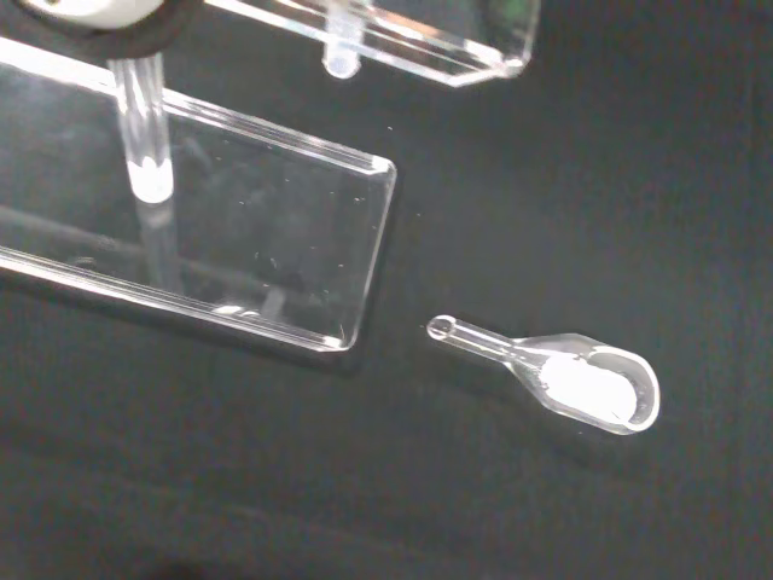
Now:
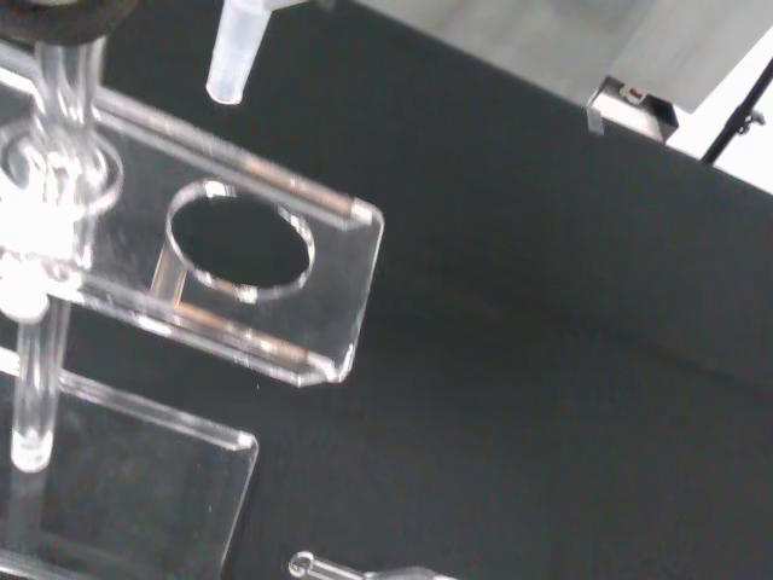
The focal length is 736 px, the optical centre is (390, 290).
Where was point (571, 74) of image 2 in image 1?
out of view
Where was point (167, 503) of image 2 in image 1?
[302, 233]
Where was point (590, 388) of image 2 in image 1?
out of view
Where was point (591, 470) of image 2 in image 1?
out of view
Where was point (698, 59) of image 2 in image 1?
out of view
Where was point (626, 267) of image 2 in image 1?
out of view
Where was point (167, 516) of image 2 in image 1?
[304, 247]
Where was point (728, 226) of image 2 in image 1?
out of view
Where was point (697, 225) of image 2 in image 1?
out of view
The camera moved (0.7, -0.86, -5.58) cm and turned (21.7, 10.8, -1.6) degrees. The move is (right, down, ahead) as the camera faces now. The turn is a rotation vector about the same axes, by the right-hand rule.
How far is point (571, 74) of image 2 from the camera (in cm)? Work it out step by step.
Match in image 1: out of view, so can't triangulate
Estimated depth ≈ 115.1 cm
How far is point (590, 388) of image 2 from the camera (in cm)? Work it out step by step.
Match in image 1: out of view, so can't triangulate
Estimated depth ≈ 53.7 cm
